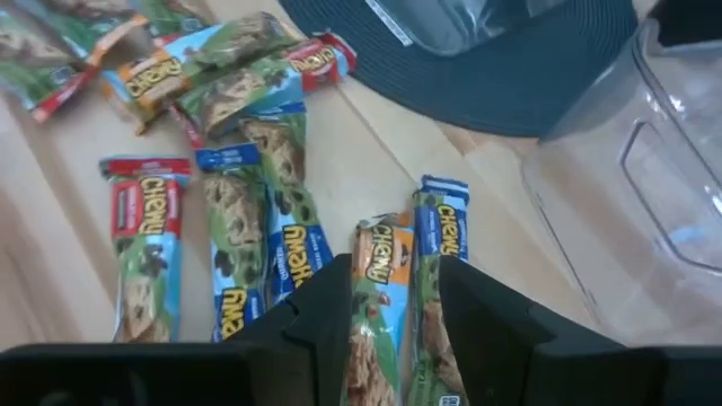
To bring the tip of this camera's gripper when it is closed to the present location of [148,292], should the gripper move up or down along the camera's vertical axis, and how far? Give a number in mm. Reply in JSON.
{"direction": "down", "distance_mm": 20}

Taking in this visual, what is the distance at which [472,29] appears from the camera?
12.20 inches

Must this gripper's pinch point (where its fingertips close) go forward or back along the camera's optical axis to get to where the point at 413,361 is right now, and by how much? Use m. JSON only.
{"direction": "forward", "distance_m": 0.081}

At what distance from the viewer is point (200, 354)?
0.115 ft

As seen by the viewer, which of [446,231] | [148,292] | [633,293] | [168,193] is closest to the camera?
[148,292]

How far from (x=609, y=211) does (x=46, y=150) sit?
36.0 cm

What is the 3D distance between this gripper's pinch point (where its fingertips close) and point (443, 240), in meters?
0.105

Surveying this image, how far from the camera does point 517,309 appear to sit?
0.071 metres

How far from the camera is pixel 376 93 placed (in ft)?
0.865

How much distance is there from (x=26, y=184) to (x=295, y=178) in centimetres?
14.0

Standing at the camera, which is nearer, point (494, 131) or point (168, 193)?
point (168, 193)

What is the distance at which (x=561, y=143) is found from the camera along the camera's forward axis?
279 mm

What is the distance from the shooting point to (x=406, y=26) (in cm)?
29.6

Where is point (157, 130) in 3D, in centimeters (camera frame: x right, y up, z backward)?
(-12.2, 4.5, -21.7)

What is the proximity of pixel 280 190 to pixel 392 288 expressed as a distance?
77 mm

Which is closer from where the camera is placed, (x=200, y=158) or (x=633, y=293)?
(x=200, y=158)

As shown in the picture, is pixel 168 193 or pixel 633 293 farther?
pixel 633 293

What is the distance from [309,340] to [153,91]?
206 mm

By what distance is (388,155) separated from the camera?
24.4cm

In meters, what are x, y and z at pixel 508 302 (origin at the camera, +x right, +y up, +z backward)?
(0.030, -0.020, -0.074)

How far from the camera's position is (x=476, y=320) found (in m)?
0.078

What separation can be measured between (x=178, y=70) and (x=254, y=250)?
0.396 feet

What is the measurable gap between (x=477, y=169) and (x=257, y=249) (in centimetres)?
15.8

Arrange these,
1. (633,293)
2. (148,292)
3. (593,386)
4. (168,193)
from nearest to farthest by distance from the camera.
(593,386) < (148,292) < (168,193) < (633,293)

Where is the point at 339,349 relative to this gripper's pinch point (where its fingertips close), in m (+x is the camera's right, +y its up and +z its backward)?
(-0.016, -0.014, 0.027)

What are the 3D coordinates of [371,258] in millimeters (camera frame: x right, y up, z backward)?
(5, -28, -198)

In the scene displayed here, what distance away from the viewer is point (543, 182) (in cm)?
26.1
